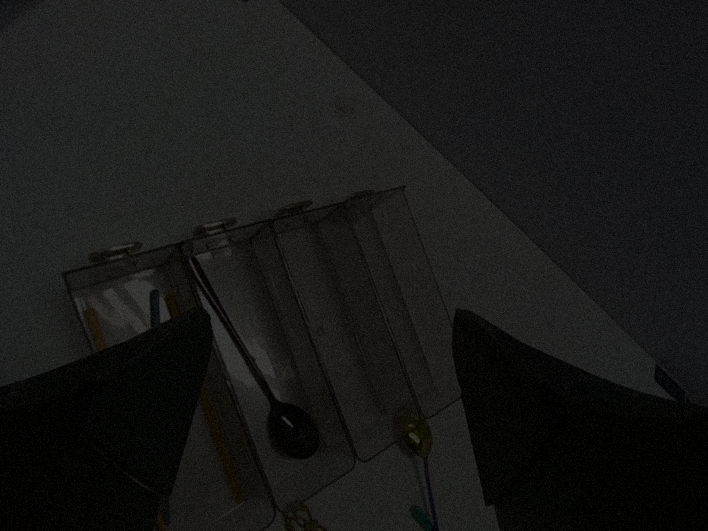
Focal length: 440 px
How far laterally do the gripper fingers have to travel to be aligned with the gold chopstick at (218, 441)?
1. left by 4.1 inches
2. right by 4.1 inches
1
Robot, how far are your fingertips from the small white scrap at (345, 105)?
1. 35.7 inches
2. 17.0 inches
2
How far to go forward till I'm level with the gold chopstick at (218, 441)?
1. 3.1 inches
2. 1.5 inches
2
